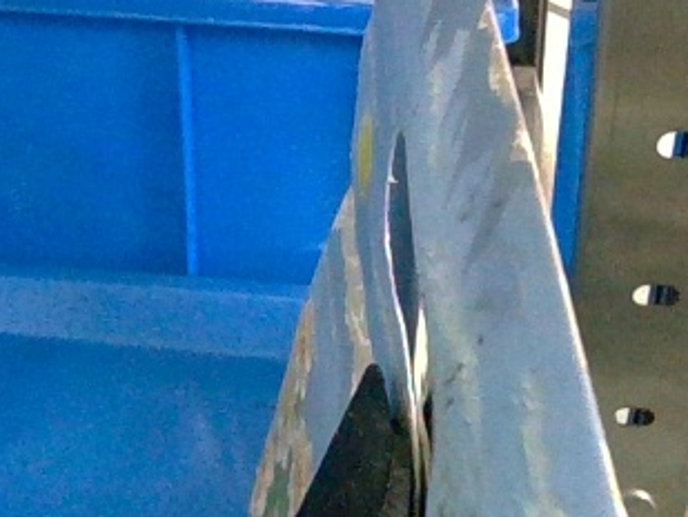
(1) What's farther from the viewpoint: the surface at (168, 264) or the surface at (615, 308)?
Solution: surface at (168, 264)
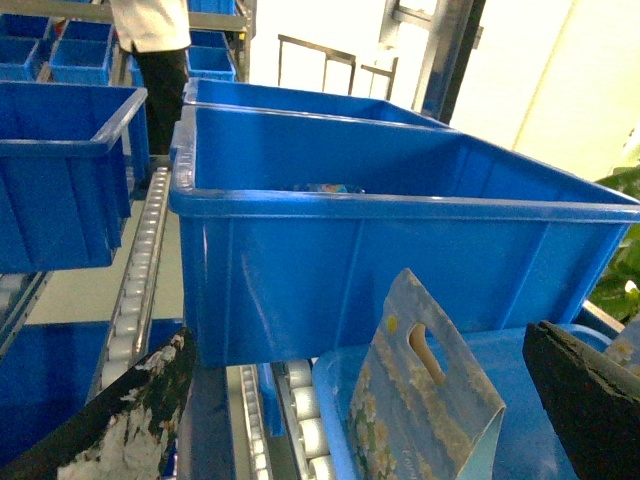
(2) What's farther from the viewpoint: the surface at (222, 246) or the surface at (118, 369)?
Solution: surface at (118, 369)
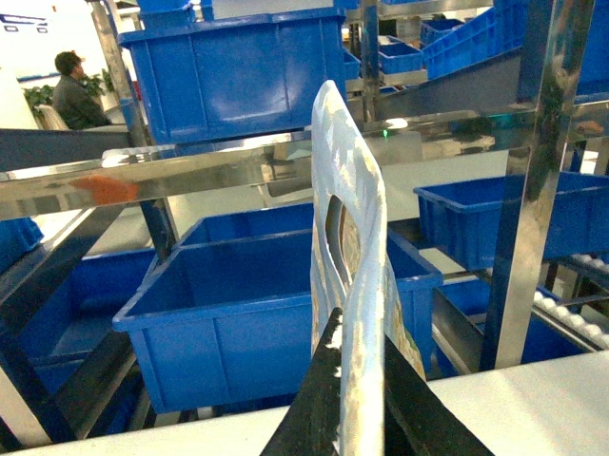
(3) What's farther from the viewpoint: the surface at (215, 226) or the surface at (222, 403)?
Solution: surface at (215, 226)
